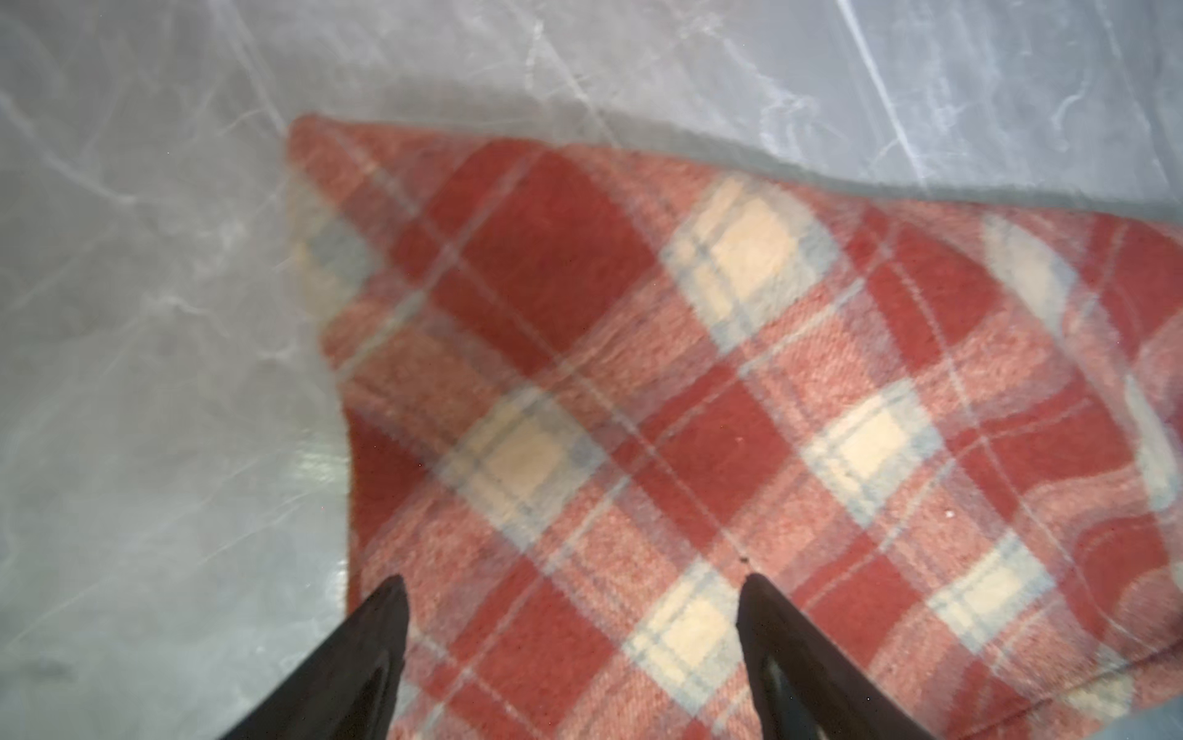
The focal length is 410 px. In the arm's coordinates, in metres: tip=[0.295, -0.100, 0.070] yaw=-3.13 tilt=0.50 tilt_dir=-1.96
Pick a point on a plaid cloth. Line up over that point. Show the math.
Plaid cloth: pixel (679, 376)
Where the gripper would land: (541, 518)
Error right in the image ≈ 0.046 m
Error up in the image ≈ 0.046 m
Image right, in the arm's axes = (cos(yaw), sin(yaw)) = (cos(-3.13), sin(-3.13)) = (-1.000, -0.012)
Image up, in the arm's axes = (-sin(yaw), cos(yaw)) = (0.012, -1.000)
Move = error right × image right + error up × image up = 0.046 × (-1.000, -0.012) + 0.046 × (0.012, -1.000) = (-0.045, -0.047) m
New position = tip + move = (0.295, -0.100) + (-0.045, -0.047) = (0.250, -0.147) m
Distance to move = √((-0.045)² + (-0.047)²) = 0.065 m
Already lined up (within 0.02 m)? 0.065 ≥ 0.02, so no
